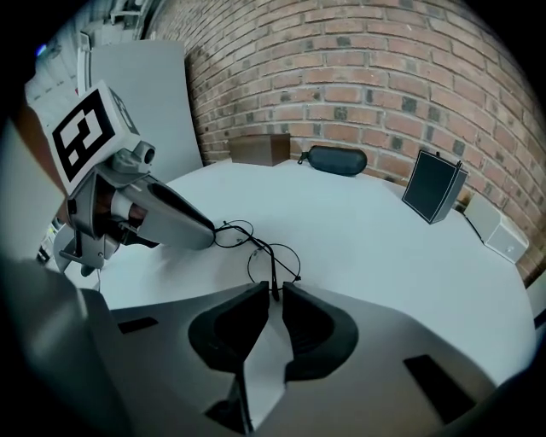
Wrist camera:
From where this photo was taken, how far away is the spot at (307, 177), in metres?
Approximately 0.320 metres.
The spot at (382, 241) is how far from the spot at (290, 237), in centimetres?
12.8 centimetres or so.
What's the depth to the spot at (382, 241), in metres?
The camera is 0.145 metres from the spot at (382, 241).
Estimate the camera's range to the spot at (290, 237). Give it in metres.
That's 0.165 metres.
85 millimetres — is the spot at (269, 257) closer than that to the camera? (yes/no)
No
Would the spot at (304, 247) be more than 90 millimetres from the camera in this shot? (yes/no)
Yes
